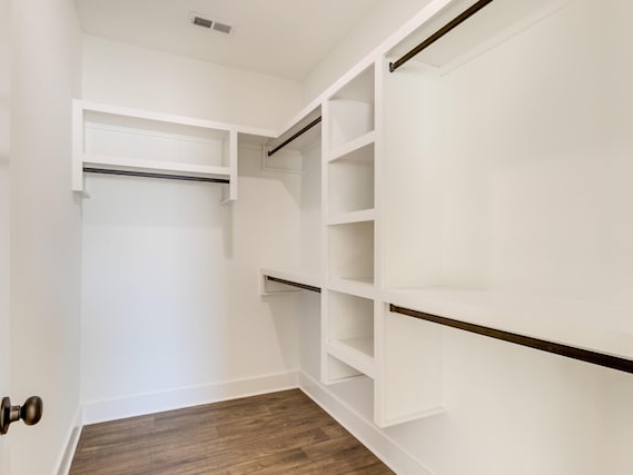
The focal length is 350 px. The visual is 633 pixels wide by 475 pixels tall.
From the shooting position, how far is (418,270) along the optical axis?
1548mm

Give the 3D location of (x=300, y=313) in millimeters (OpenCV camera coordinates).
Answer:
(-138, 653, 2994)

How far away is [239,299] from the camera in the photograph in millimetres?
2790

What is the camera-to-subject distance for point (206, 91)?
2684 millimetres

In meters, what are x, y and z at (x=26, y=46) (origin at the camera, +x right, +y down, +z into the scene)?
(-1.07, -0.70, 1.25)

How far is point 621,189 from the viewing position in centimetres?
105

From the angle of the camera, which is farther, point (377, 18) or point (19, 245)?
point (377, 18)

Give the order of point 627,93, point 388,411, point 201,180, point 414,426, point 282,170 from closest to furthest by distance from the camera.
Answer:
point 627,93
point 388,411
point 414,426
point 201,180
point 282,170

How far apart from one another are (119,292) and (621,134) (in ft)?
9.05

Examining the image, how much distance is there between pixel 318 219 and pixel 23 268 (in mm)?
1880

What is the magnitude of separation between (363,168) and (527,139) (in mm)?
811

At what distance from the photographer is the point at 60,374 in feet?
5.77

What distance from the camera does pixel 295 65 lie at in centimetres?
276

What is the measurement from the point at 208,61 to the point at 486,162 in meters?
2.24

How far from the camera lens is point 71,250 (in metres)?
2.00

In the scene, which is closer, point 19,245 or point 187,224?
point 19,245

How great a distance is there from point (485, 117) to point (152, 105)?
7.30ft

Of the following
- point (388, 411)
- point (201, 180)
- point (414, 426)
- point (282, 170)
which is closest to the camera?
point (388, 411)

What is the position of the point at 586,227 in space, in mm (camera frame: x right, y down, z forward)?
(862, -32, 1126)

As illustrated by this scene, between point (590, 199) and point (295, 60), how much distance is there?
2.26 m

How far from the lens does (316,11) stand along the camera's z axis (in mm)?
2148

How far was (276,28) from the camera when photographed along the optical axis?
2291mm

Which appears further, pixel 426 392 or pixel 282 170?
pixel 282 170
